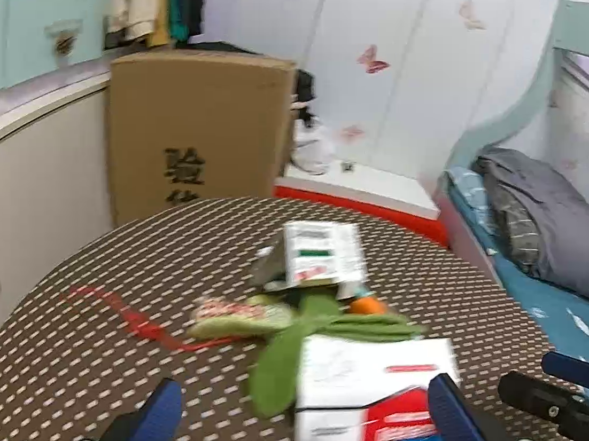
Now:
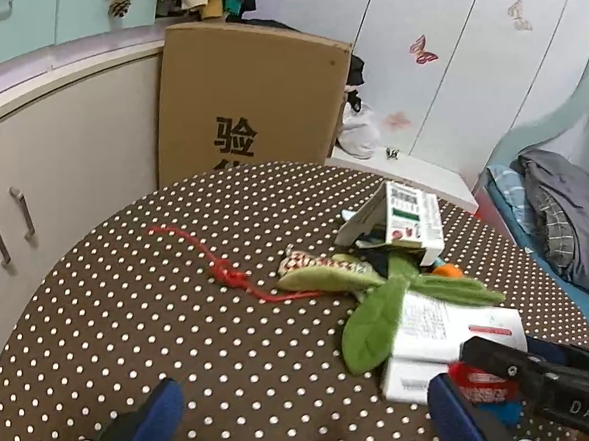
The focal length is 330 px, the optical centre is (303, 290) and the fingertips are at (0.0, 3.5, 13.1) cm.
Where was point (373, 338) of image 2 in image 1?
[276, 387]
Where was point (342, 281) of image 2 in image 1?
[250, 328]
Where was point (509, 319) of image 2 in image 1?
[436, 352]
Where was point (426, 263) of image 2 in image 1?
[345, 296]
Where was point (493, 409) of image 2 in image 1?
out of view
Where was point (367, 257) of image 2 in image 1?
[286, 296]
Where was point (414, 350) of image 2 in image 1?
[322, 397]
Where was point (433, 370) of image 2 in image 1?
[345, 414]
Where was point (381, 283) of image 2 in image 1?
[289, 327]
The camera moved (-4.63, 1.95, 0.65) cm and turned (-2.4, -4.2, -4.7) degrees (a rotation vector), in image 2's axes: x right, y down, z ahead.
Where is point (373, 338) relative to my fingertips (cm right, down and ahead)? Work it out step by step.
In image 1: (276, 387)
Lens distortion: small
Without the rotation = (276, 387) rotated by (2.4, 4.2, 4.7) degrees = (293, 370)
Disparity in x = 293 - 373 = -80 px
Pixels from centre = 293 - 303 = -10 px
Depth = (focal length * move right - pixels from centre * move ahead) / disparity = (330 * (-4.63) - (-10) * 0.65) / (-80) = (-1527.9 - (-6.5)) / (-80) = -1521.4 / (-80) = 19.0 cm
Right of the camera ~ 4.1 cm
Down from the camera ~ 2.9 cm
From the fingertips = (right, down, depth) - fingertips = (4.1, 2.9, 19.0) - (0.0, 3.5, 13.1) = (4.1, -0.6, 5.9) cm
Would closing now pinch that exact spot? no
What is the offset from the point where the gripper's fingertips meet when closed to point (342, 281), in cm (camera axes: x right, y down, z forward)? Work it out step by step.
In image 1: (250, 328)
Lens distortion: small
Without the rotation = (250, 328) rotated by (2.4, 4.2, 4.7) degrees = (272, 310)
Disparity in x = 272 - 342 = -70 px
Pixels from centre = 272 - 303 = -31 px
Depth = (focal length * move right - pixels from centre * move ahead) / disparity = (330 * (-4.63) - (-31) * 0.65) / (-70) = (-1527.9 - (-20.15)) / (-70) = -1507.75 / (-70) = 21.5 cm
Right of the camera = (x - centre x) * depth / focal length = (342 - 303) * 21.5 / 330 = 2.5 cm
Down from the camera = (y - centre y) * depth / focal length = (281 - 290) * 21.5 / 330 = -0.6 cm
From the fingertips = (right, down, depth) - fingertips = (2.5, -0.6, 21.5) - (0.0, 3.5, 13.1) = (2.5, -4.1, 8.4) cm
Would closing now pinch that exact spot? no
